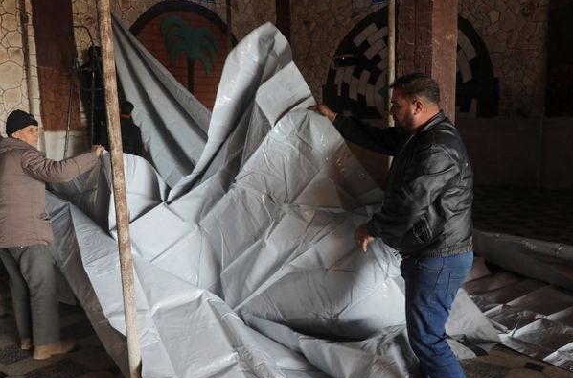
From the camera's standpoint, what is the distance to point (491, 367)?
2516 mm

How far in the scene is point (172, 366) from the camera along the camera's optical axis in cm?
200

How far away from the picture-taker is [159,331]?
2126mm

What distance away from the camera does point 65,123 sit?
615cm

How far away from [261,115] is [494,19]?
6.02 m

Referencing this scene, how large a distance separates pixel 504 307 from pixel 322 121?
60.7 inches

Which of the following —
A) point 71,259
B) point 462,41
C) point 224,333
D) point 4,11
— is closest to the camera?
point 224,333

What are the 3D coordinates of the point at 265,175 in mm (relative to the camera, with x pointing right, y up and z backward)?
(-93, 62, -2540)

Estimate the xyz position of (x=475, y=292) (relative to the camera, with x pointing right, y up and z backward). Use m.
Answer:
(1.14, -0.62, -3.36)

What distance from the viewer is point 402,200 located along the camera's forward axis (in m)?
1.83

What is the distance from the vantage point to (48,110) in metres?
5.96

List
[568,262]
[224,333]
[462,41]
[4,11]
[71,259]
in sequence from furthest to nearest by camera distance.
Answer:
[462,41], [4,11], [568,262], [71,259], [224,333]

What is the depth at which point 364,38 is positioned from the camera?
337 inches

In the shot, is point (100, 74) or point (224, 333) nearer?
point (224, 333)

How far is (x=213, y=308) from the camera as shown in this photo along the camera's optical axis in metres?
2.28

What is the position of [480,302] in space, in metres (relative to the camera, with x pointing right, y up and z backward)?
(1.11, -0.65, -3.19)

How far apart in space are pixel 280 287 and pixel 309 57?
23.9ft

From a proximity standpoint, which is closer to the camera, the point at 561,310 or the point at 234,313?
the point at 234,313

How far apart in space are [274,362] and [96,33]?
519cm

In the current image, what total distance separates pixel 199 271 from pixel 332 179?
0.75 m

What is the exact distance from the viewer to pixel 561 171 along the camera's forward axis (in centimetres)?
732

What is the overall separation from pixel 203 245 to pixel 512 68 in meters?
6.17

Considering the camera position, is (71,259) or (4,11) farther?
(4,11)
